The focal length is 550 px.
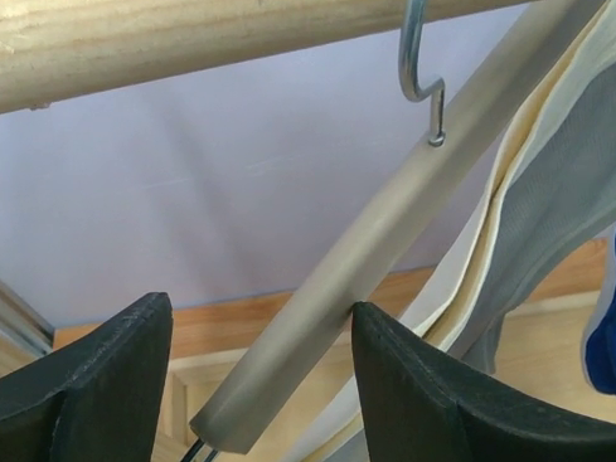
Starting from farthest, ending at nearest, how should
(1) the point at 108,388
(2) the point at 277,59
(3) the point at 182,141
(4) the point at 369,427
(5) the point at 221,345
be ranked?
(5) the point at 221,345 > (3) the point at 182,141 > (2) the point at 277,59 > (4) the point at 369,427 > (1) the point at 108,388

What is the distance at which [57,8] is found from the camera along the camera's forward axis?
0.250ft

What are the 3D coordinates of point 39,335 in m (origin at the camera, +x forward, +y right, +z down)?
(0.663, -0.344, 0.134)

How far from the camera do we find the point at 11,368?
0.251 m

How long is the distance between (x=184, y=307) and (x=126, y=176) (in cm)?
25.4

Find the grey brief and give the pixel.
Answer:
(567, 183)

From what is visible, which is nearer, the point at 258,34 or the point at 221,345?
the point at 258,34

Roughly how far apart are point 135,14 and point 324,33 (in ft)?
0.095

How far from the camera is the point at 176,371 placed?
590mm

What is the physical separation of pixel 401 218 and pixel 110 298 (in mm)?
576

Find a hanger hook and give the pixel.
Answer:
(418, 32)

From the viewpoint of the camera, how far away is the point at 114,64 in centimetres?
8.3

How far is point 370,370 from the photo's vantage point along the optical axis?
121 millimetres

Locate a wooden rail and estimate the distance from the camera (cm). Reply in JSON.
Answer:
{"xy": [90, 32], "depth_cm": 7.8}

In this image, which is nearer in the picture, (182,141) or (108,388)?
(108,388)

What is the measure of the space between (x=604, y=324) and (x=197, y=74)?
31.5 centimetres

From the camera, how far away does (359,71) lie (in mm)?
426

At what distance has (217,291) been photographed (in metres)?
0.663

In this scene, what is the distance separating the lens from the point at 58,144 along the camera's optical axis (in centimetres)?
43.5

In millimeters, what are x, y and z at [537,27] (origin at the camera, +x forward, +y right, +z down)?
(144, 58, -52)
